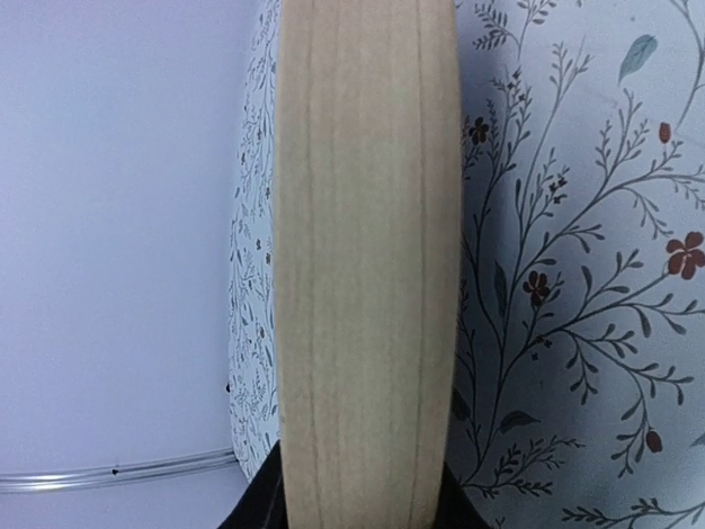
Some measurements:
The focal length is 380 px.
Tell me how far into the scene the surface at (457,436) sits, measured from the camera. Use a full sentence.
Relative to the camera, the surface at (457,436) sits at a depth of 213 mm.

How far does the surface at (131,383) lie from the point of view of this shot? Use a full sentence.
In camera coordinates, the surface at (131,383) has a depth of 618 mm.

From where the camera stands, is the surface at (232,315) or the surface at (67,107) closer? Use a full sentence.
From the camera's viewpoint, the closer of the surface at (232,315) and the surface at (67,107) is the surface at (67,107).

